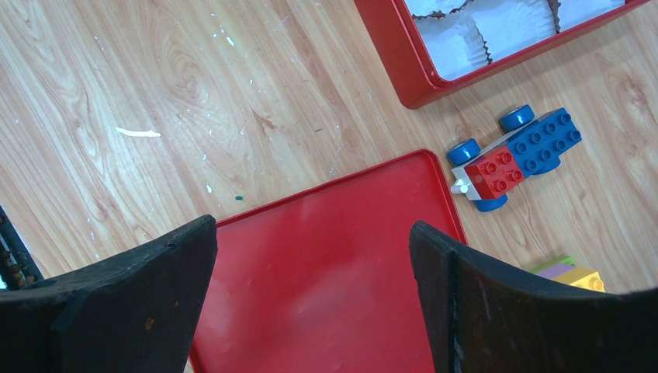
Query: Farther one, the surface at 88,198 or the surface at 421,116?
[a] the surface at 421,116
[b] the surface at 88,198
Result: [a] the surface at 421,116
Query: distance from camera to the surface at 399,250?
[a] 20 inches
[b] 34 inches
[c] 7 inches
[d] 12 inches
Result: [d] 12 inches
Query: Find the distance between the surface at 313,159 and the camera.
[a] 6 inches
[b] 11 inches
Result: [b] 11 inches
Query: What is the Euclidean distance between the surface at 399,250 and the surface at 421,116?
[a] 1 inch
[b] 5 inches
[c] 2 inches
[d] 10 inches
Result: [b] 5 inches
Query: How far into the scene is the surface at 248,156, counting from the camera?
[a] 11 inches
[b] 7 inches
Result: [a] 11 inches
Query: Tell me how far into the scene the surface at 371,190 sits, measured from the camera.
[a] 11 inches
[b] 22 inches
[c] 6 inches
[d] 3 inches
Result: [a] 11 inches
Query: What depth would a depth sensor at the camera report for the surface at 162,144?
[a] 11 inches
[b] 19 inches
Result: [a] 11 inches
